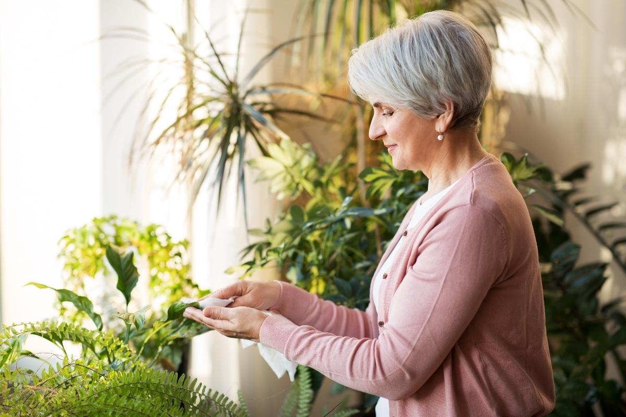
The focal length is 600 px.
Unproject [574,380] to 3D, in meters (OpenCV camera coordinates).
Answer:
(0.89, 0.59, 2.05)

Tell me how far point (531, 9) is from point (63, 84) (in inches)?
99.6

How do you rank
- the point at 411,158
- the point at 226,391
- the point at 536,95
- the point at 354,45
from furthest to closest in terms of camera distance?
1. the point at 536,95
2. the point at 226,391
3. the point at 354,45
4. the point at 411,158

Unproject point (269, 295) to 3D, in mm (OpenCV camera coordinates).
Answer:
(-102, 206, 1417)

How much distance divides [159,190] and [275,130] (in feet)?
2.54

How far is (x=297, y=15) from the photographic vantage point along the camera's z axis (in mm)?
2379

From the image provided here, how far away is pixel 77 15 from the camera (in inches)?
86.4

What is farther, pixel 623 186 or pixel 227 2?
pixel 623 186

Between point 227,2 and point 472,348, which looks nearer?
point 472,348

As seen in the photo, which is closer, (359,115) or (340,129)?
(359,115)

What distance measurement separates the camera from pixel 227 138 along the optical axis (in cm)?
181

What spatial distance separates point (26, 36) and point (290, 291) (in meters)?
1.40

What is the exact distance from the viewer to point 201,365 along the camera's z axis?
2387 millimetres

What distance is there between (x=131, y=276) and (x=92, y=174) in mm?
1070

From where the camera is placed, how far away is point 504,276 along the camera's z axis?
42.2 inches

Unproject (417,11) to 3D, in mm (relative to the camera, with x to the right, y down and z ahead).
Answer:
(383, -724, 2207)

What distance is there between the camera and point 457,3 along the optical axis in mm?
2295

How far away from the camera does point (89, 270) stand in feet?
6.35

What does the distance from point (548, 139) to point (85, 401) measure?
3.11 m

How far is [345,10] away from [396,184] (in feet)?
2.11

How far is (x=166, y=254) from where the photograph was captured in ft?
6.61

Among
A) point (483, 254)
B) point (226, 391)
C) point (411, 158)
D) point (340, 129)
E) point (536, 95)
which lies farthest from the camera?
point (536, 95)

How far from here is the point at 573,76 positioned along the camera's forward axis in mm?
3346
